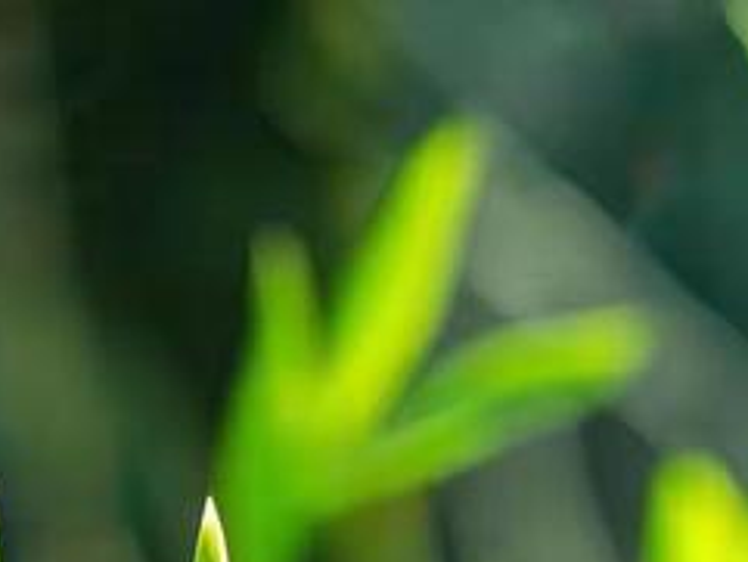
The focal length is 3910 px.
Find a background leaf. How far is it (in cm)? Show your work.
Location: (401, 277)
Opposite edges: (342, 426), (464, 122)
Size in pixels = sqrt((464 - 342)^2 + (426 - 122)^2) = 328 px
True size: about 6.9 cm
Distance = focal length * true size / size in pixels = 3910 * 6.9 / 328 = 82.3 cm
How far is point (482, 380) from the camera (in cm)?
78.9
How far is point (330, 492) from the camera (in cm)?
79.9
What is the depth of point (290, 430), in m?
0.804
